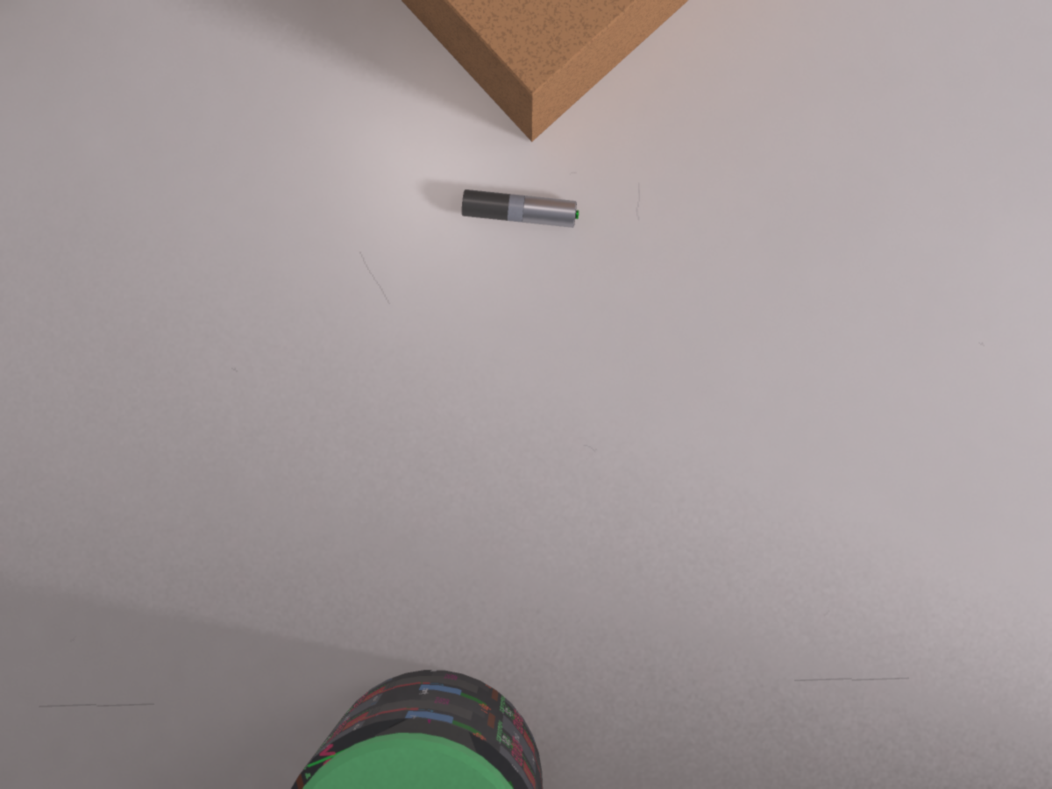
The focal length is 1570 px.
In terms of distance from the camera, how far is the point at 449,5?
541 millimetres

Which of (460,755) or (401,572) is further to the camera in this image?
(401,572)

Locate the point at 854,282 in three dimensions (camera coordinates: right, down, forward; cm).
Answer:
(12.8, -4.4, 61.3)

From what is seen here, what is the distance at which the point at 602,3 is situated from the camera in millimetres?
540

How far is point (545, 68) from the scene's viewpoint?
0.54 meters

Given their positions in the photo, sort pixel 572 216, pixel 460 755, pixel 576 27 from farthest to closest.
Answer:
pixel 572 216 > pixel 576 27 > pixel 460 755

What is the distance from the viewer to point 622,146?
2.019ft

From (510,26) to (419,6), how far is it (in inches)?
2.61

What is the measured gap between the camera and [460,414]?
2.002ft

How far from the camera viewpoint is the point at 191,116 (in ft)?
2.02

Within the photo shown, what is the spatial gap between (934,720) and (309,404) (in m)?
0.27

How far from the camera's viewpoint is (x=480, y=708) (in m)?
0.54

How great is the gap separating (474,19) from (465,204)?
85 mm

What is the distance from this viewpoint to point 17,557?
0.61m

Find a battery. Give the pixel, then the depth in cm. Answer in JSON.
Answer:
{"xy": [519, 208], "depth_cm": 60.4}

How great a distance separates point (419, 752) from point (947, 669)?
0.24m

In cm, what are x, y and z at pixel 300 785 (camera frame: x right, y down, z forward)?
(-6.9, 11.9, 47.9)

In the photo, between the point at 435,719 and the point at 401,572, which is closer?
the point at 435,719
